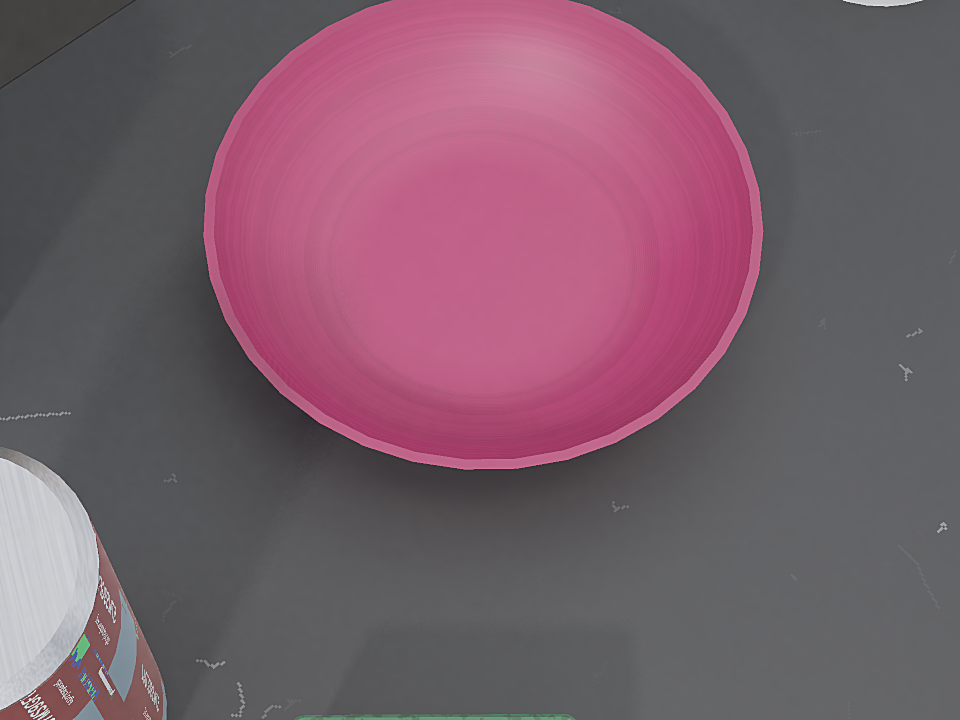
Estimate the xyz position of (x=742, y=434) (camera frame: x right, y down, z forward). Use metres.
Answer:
(0.079, 0.022, 0.562)

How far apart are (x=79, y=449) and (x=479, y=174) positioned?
15.2cm

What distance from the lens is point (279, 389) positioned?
1.734 ft

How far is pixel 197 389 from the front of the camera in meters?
0.565

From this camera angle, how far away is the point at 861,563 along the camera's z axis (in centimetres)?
54.4

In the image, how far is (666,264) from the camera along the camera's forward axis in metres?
0.576

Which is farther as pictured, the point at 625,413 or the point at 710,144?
the point at 710,144

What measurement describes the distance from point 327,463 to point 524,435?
6.0 cm

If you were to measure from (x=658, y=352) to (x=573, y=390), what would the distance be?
2.8 centimetres

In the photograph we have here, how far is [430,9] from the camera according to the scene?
1.942 feet

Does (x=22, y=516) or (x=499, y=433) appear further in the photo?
(x=499, y=433)

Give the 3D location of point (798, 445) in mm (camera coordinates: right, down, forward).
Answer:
(95, 26, 561)

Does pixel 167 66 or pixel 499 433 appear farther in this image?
pixel 167 66

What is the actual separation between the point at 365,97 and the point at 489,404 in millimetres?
111

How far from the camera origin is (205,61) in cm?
61.9

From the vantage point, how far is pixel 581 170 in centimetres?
59.7

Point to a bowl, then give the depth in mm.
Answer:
[483, 230], 587 mm

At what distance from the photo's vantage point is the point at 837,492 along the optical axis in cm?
55.4
